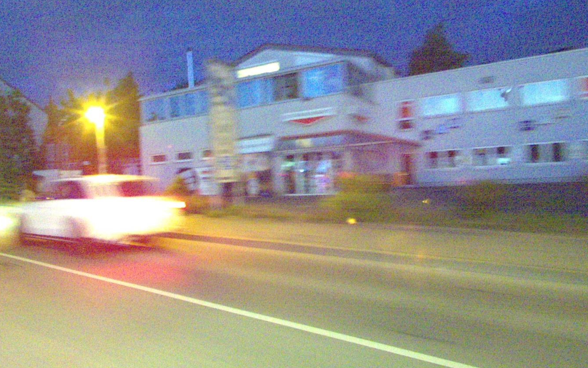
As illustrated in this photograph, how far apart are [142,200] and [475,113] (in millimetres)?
22858

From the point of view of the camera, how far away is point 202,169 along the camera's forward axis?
27.5m

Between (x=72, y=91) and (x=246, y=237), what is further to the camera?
(x=72, y=91)

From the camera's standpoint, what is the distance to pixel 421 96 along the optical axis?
27.1 meters

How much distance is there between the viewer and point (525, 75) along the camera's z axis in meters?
24.7

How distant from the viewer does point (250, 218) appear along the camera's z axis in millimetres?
12612

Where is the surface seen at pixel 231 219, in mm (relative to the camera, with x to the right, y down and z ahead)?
(-1883, 1039, 12957)

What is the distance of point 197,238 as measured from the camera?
824cm

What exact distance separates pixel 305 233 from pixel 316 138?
14.3m

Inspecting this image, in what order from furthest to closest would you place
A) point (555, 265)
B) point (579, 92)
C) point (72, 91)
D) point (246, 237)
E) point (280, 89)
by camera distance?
point (72, 91)
point (280, 89)
point (579, 92)
point (246, 237)
point (555, 265)

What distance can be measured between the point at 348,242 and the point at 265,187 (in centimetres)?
1677

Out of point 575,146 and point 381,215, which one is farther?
point 575,146

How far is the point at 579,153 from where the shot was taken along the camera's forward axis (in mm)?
23929

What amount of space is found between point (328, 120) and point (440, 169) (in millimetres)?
7911

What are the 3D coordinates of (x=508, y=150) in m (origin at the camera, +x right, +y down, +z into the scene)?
(11.71, -1.80, 25.45)

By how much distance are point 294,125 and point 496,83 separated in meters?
11.3

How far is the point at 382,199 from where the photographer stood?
1071cm

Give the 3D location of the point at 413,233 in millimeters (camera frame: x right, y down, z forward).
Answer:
(2500, 1007, 9590)

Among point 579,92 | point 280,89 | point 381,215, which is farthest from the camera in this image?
point 280,89

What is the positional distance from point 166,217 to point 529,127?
2271 cm

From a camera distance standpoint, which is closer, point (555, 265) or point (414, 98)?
point (555, 265)

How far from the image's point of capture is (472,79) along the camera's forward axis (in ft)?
84.9

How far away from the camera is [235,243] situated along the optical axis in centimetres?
962
